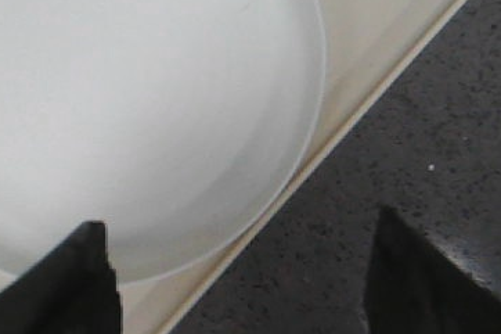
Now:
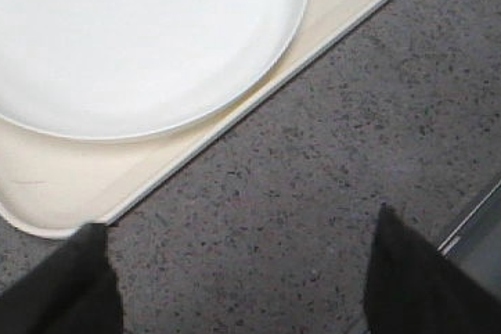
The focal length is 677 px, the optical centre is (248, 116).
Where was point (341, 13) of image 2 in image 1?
[362, 68]
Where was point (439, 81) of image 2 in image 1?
[483, 148]
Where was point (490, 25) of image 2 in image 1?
out of view
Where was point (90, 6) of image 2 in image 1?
[71, 89]
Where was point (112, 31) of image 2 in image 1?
[102, 120]
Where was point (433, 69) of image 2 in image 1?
[476, 134]
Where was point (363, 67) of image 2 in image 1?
[394, 137]
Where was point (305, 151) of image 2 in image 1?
[337, 254]
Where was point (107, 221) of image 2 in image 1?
out of view
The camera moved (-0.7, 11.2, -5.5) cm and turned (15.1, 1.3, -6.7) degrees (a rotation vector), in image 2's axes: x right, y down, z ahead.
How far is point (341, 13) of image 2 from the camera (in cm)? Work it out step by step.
Same point in image 1: (362, 68)
Lens distortion: small
With the camera's turn undone = (362, 68) rotated by (-15.1, -1.3, 6.7) degrees = (343, 261)
Disparity in y = 261 - 13 = 248 px
Pixels from centre = 261 - 116 = 145 px
Depth = (focal length × move down - pixels from centre × move ahead) / disparity = (677 × 11.2 - 145 × (-5.5)) / 248 = (7582.4 - (-797.5)) / 248 = 8379.9 / 248 = 33.8 cm
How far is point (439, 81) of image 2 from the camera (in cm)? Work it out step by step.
Same point in image 1: (483, 148)
Lens distortion: small
With the camera's turn undone = (483, 148) rotated by (-15.1, -1.3, 6.7) degrees = (462, 360)
Disparity in y = 360 - 81 = 279 px
Pixels from centre = 360 - 116 = 244 px
Depth = (focal length × move down - pixels from centre × move ahead) / disparity = (677 × 11.2 - 244 × (-5.5)) / 279 = (7582.4 - (-1342)) / 279 = 8924.4 / 279 = 32.0 cm
